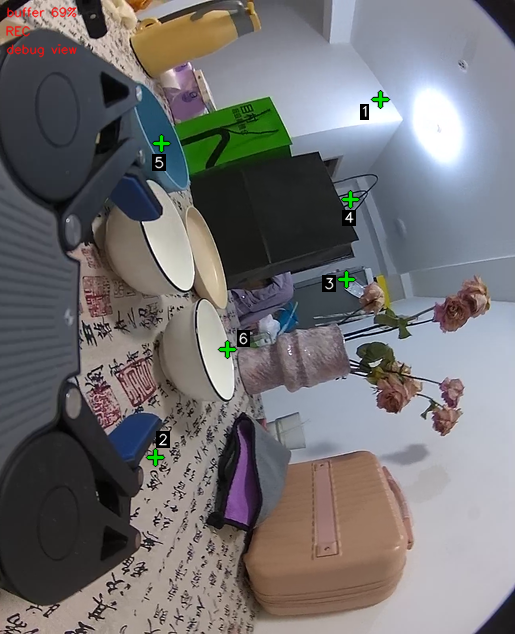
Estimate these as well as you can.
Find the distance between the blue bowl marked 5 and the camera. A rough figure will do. 0.4 m
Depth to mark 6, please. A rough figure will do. 0.4 m
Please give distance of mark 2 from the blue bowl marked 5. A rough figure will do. 0.4 m
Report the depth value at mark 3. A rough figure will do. 3.2 m
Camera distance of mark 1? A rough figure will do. 2.4 m
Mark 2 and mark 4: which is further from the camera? Mark 4
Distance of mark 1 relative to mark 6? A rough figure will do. 3.7 m
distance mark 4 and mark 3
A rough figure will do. 2.2 m
